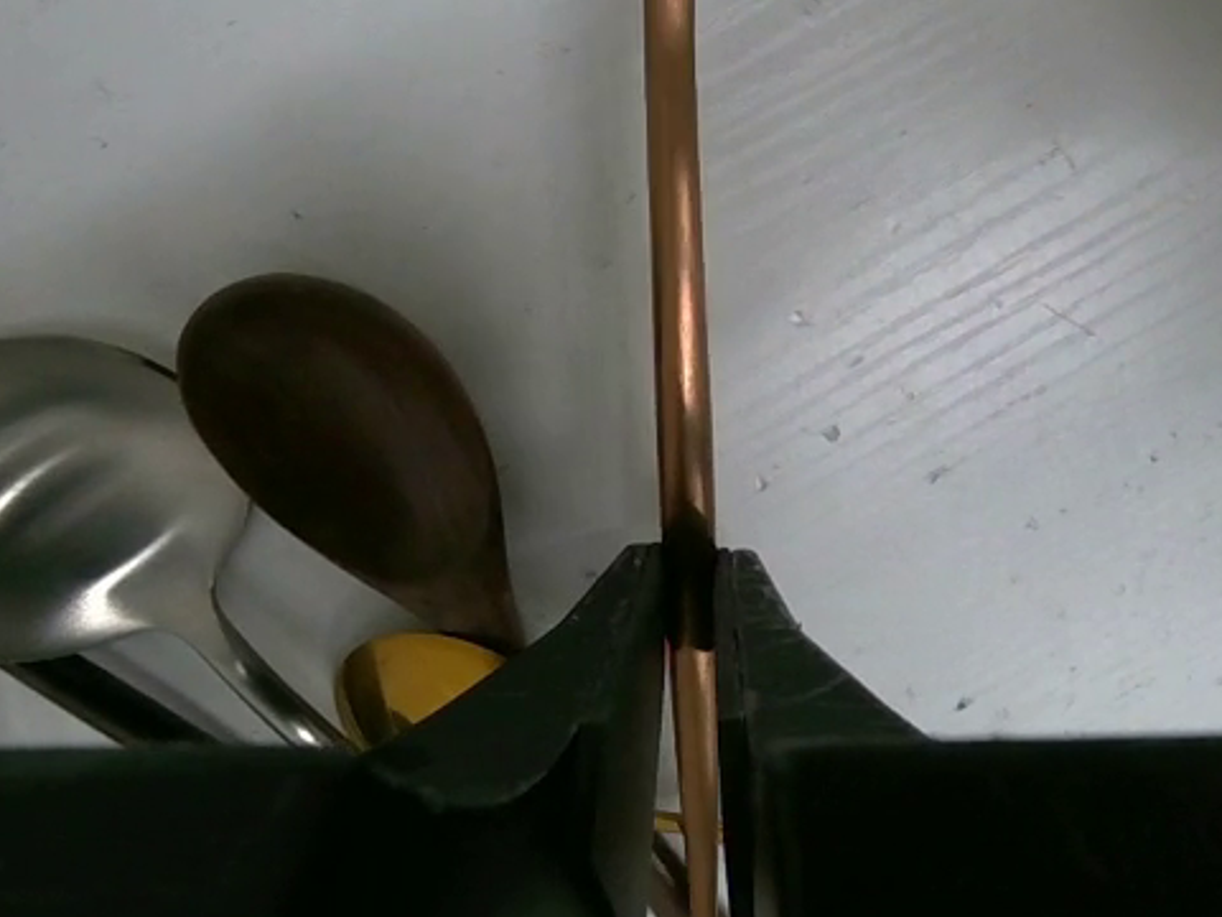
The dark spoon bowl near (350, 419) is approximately 3 cm in width.
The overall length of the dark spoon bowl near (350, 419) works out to 5 cm.
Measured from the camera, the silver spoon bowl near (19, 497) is 12 cm away.
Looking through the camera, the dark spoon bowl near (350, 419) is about 12 cm away.
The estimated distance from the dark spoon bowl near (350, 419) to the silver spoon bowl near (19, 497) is 4 cm.
